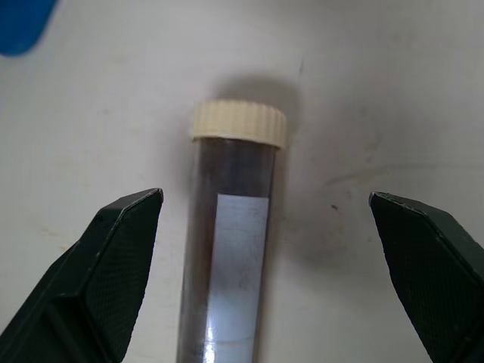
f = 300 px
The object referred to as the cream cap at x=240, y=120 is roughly 1.3 in long.
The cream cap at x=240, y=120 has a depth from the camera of 4.0 in.
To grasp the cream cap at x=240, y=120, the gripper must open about 0.5 in.
